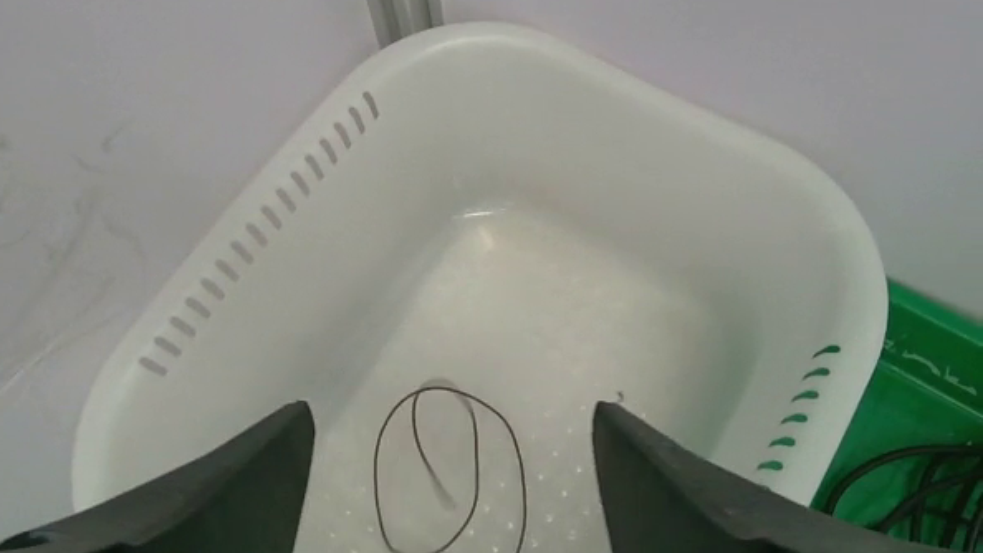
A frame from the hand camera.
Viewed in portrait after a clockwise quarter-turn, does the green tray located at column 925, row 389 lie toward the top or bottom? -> Bottom
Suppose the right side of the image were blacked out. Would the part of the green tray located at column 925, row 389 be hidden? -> Yes
